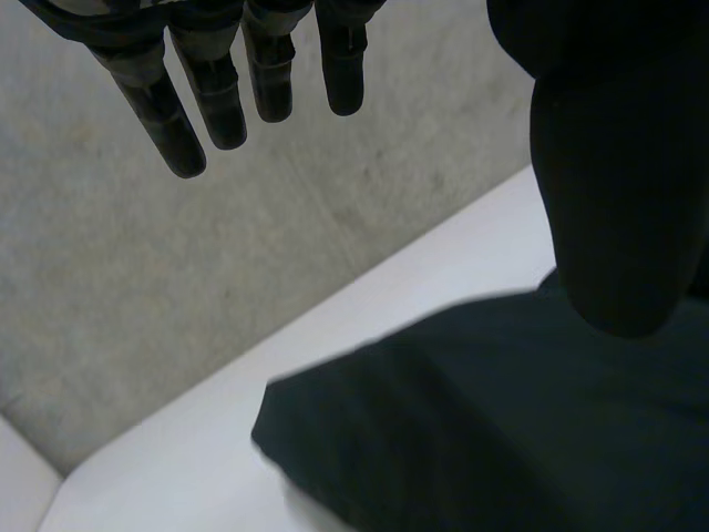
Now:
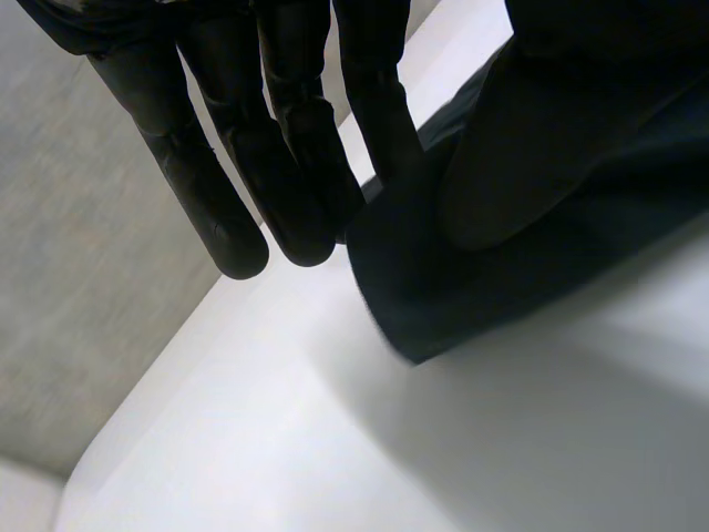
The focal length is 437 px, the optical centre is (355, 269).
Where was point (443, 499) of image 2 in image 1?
out of view
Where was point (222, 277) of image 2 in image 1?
[235, 361]
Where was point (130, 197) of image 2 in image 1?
[192, 285]
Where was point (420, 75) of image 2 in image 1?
[423, 272]
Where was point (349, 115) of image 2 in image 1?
[373, 268]
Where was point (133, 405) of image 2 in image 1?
[136, 438]
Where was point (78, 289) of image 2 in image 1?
[131, 338]
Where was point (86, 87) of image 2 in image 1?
[193, 205]
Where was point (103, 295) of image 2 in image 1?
[147, 347]
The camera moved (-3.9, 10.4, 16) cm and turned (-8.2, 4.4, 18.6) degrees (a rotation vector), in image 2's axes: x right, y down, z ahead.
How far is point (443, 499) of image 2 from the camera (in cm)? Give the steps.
Same point in image 1: out of view, so can't triangulate
Depth by eye ~ 14.4 cm
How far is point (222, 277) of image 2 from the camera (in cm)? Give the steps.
Same point in image 1: (235, 361)
Lens distortion: small
With the camera's turn undone = (235, 361) rotated by (8.2, -4.4, -18.6) degrees = (228, 338)
Parallax in y = 338 - 277 = 61 px
Pixels from centre = 338 - 269 = 69 px
Depth = (focal length * move down - pixels from centre * move ahead) / parallax = (437 * 10.4 - 69 * 16) / 61 = (4544.8 - 1104) / 61 = 3440.8 / 61 = 56.4 cm
